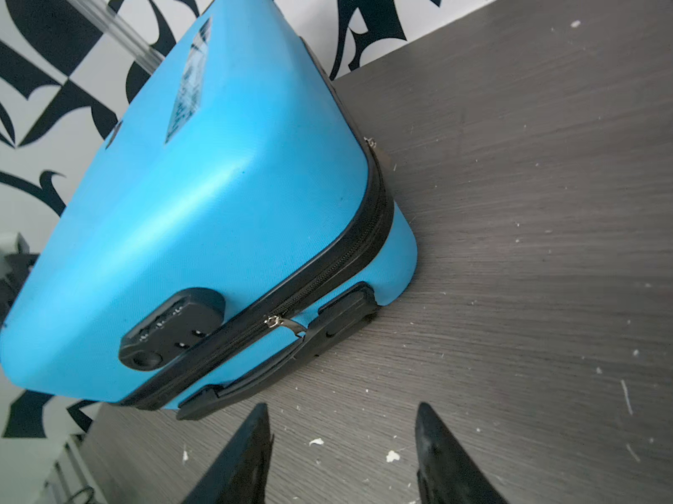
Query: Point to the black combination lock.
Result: (167, 326)
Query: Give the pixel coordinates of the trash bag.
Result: I don't see any trash bag in this image.
